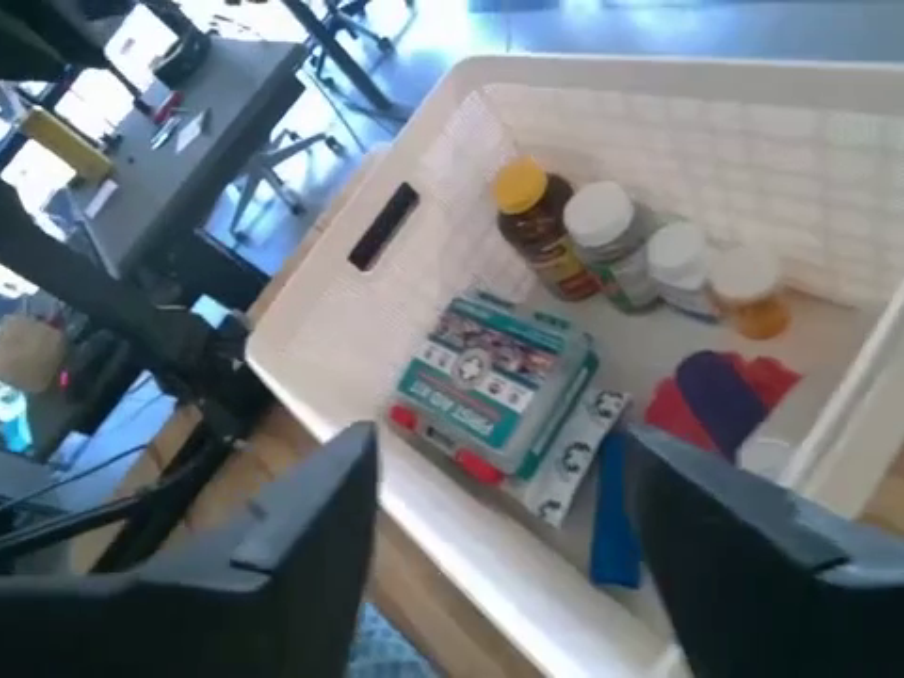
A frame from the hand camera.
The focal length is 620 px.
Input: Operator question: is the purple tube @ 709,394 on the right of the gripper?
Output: yes
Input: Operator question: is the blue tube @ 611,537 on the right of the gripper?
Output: yes
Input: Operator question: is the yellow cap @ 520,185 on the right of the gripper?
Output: yes
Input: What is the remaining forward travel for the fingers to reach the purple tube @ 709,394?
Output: about 27.7 cm
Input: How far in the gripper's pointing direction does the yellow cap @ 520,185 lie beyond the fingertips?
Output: about 41.7 cm
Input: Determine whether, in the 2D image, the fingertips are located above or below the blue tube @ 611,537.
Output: above
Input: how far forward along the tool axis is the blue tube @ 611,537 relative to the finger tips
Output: about 25.5 cm
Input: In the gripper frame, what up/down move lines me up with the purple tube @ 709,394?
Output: down by 12.4 cm
